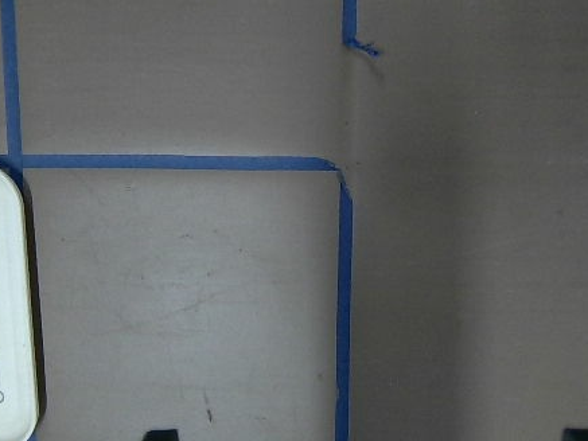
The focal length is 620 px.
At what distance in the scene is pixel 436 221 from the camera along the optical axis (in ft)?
1.502

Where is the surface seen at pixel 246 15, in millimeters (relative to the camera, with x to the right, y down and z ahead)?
(-33, -145, 441)

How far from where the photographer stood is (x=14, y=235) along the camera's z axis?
0.467m

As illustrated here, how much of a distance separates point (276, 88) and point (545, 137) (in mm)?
199

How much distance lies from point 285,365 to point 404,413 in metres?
0.100

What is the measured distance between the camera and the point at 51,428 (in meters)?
0.492

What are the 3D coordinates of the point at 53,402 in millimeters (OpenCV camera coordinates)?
(-184, 140, 489)

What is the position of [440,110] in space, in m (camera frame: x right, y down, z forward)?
(0.106, -0.079, 0.446)

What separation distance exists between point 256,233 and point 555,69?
24.7 cm

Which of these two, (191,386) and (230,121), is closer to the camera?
(230,121)

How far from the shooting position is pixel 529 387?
474 millimetres

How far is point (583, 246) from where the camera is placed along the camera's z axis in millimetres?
457

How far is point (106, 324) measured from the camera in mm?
478

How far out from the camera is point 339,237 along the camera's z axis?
462mm

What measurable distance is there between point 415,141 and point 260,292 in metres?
0.160

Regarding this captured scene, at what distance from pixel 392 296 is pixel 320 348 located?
6.8cm

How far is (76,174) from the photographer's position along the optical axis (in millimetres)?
462

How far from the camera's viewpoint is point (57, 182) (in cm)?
46.4

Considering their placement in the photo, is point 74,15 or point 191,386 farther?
point 191,386

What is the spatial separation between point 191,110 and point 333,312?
0.182 m

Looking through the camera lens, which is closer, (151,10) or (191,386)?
(151,10)
